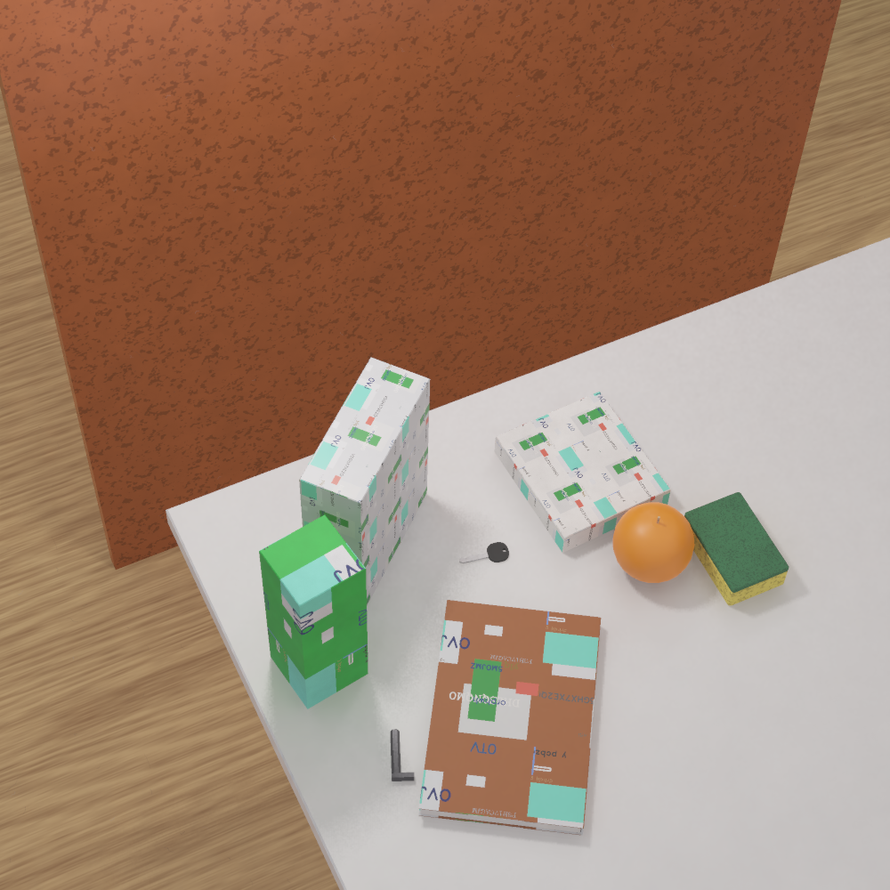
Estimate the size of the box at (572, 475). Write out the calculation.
Real span ≈ 13.3 cm
Edges: (530, 504), (632, 436)
Span in pixels = √((632 - 530)² + (504 - 436)²) = 123 px
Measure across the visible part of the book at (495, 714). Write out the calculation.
Real span ≈ 15.3 cm
Edges: (433, 707), (591, 726)
Span in pixels = √((591 - 433)² + (726 - 707)²) = 159 px
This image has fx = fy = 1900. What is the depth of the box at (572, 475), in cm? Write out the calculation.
Depth = focal length × real span / span in pixels = 1900 × 13.3 / 123 = 205.4 cm
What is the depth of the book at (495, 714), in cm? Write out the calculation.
Depth = focal length × real span / span in pixels = 1900 × 15.3 / 159 = 182.8 cm
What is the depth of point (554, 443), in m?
1.99
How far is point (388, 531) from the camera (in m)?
1.88
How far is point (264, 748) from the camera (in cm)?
249.9
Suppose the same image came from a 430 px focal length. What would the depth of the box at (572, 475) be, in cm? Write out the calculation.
Depth = focal length × real span / span in pixels = 430 × 13.3 / 123 = 46.5 cm
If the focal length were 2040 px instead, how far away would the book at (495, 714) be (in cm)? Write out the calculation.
Depth = focal length × real span / span in pixels = 2040 × 15.3 / 159 = 196.3 cm
